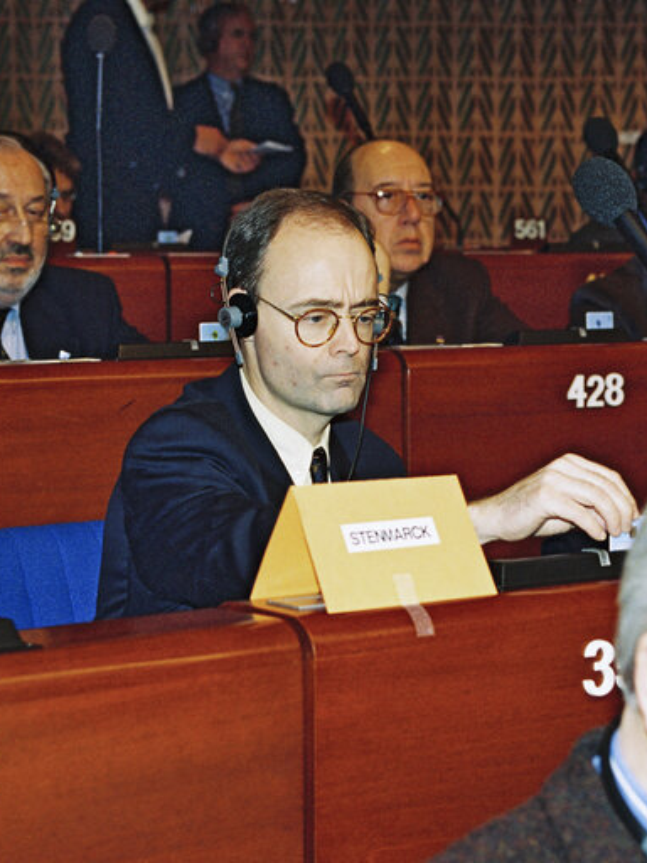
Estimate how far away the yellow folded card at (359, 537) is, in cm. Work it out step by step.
Edge pixels: (250, 594), (492, 574)
Physical size parallel to the image plane ≈ 23.7 cm
Apparent size = √((492 − 250)² + (594 − 574)²) = 243 px
Focal length ≈ 1630 px
Distance = focal length × physical size / apparent size = 1630 × 23.7 / 243 = 159.0 cm
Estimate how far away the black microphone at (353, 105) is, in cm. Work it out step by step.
Edge pixels: (326, 66), (375, 137)
Physical size parallel to the image plane ≈ 33.6 cm
Apparent size = √((375 − 326)² + (137 − 66)²) = 86 px
Distance = focal length × physical size / apparent size = 1630 × 33.6 / 86 = 636.8 cm
